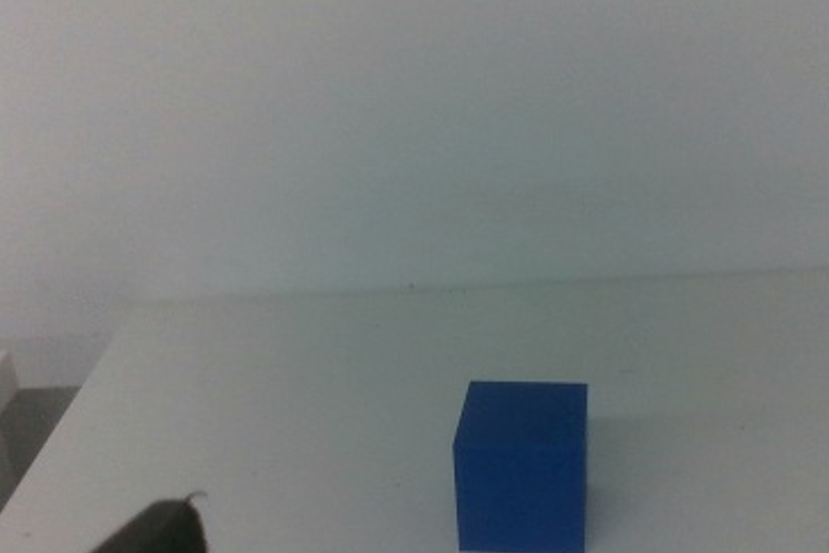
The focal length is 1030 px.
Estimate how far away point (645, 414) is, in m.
0.50
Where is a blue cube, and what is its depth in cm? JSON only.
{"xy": [524, 467], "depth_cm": 39.5}
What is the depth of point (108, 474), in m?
0.48
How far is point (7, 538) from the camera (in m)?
0.44
